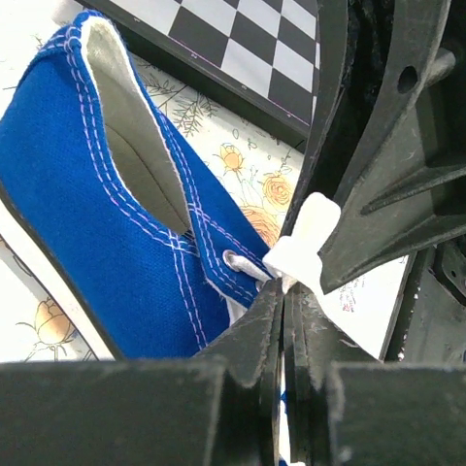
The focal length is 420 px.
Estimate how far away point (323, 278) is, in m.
0.147
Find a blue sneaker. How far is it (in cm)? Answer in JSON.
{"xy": [116, 217], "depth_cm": 13.7}
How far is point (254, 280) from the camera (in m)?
0.154
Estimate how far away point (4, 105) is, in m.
0.188
